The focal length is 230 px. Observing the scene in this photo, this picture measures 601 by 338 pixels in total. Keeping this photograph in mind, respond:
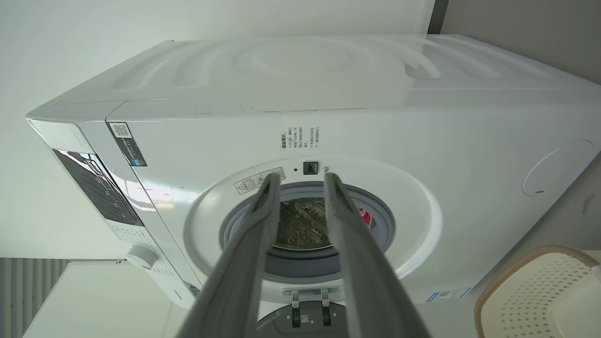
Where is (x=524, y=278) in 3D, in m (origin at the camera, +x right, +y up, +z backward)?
(0.389, -0.194, -0.374)

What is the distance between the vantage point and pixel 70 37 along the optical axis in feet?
2.19

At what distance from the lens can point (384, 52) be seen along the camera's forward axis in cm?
49.0

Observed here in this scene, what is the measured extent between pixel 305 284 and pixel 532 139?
1.730 feet

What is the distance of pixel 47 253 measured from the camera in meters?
1.30

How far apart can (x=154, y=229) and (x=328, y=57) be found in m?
0.46

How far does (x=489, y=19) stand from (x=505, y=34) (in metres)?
0.07

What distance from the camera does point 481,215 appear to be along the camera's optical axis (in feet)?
1.32

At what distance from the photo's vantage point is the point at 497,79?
341mm

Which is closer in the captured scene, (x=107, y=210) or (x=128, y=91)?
(x=128, y=91)

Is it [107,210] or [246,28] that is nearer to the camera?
[107,210]

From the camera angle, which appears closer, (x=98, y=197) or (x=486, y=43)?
(x=98, y=197)

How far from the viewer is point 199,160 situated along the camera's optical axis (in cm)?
29.9

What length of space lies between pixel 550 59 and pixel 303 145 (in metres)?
0.53

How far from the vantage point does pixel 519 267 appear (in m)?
0.35

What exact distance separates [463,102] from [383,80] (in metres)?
0.11

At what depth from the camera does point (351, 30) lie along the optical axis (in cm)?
73.7

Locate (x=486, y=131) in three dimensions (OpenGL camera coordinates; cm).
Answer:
(24.4, 4.5, -29.1)

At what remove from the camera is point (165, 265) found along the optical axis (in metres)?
0.47

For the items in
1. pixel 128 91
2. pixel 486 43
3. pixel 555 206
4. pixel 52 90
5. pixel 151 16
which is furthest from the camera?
pixel 52 90

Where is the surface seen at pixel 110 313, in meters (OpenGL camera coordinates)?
(-1.000, -0.793, -1.183)

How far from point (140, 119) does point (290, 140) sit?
0.17 metres

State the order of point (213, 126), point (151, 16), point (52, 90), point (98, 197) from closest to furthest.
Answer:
1. point (213, 126)
2. point (98, 197)
3. point (151, 16)
4. point (52, 90)
